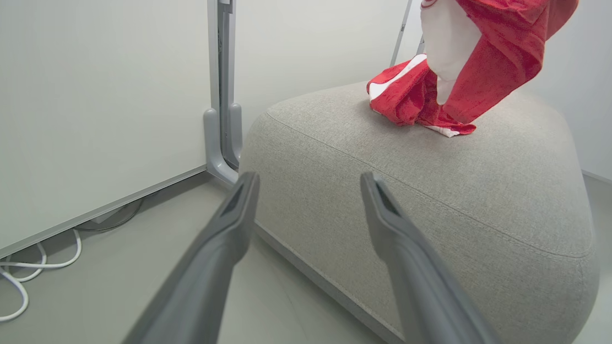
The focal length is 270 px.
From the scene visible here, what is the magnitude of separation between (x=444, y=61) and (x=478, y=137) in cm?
17.8

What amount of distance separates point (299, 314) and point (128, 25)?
624 mm

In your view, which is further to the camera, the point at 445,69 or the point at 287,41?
the point at 287,41

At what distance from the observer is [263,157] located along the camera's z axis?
47.4cm

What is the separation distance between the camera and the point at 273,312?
523mm

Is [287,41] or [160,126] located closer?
[160,126]

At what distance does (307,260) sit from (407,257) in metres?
0.434

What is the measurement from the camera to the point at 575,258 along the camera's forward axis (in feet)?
0.857

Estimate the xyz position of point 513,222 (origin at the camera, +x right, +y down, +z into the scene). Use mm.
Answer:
(229, 56, 284)

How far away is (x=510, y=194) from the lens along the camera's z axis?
308 mm

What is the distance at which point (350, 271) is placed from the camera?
41.0 cm

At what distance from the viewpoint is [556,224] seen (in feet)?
0.926

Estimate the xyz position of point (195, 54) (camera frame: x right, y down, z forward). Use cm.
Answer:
(-24.8, -26.7, 60.2)

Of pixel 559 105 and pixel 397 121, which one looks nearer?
pixel 397 121

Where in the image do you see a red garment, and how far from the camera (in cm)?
(494, 37), 24.9 cm

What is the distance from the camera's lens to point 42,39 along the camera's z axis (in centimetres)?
39.9

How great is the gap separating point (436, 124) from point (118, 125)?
1.971 ft

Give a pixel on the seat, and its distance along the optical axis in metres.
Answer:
[461,190], 0.317 metres

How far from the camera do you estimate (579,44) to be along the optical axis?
3.100ft
